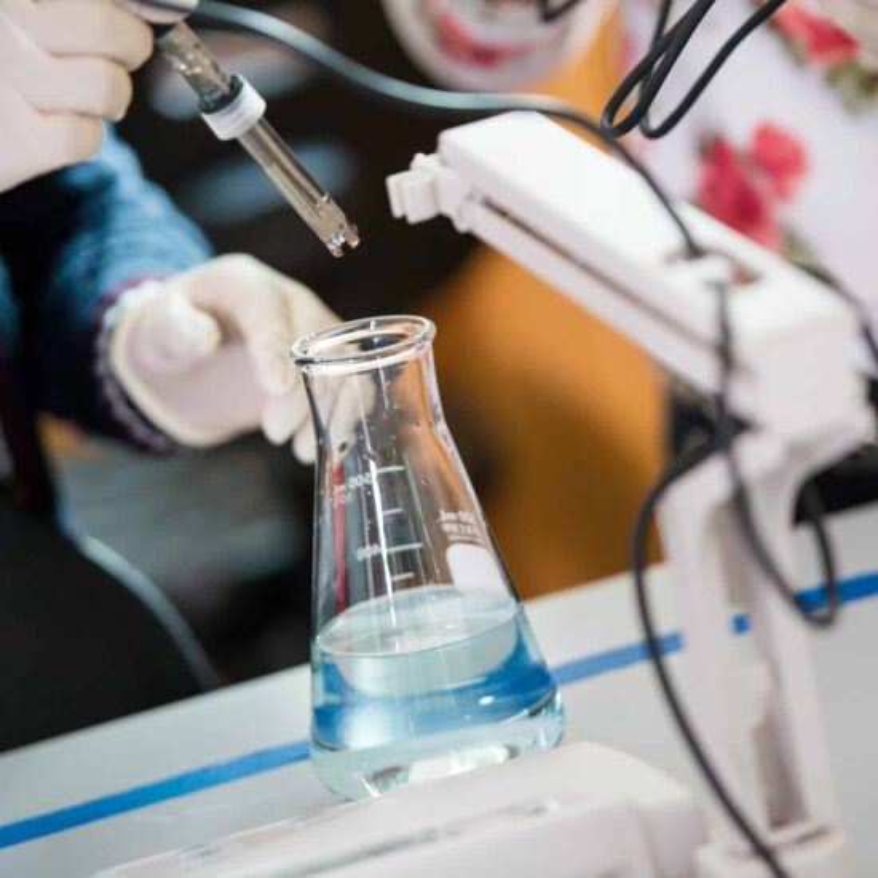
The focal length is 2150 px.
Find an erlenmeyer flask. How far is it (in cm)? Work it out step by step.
Pixel: (409, 581)
Edge pixels: (361, 323), (442, 773)
Apparent size = sqrt((442 - 361)^2 + (773 - 323)^2) = 457 px
Real size ≈ 16.6 cm
Distance from the camera = focal length * real size / apparent size = 2150 * 16.6 / 457 = 78.1 cm
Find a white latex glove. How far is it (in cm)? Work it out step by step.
Pixel: (219, 353)
Edge pixels: (112, 334), (297, 371)
Apparent size = sqrt((297 - 112)^2 + (371 - 334)^2) = 189 px
Real size ≈ 9.1 cm
Distance from the camera = focal length * real size / apparent size = 2150 * 9.1 / 189 = 103.5 cm
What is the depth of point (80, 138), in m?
0.973
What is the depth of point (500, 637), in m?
0.772
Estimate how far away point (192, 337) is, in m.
0.993
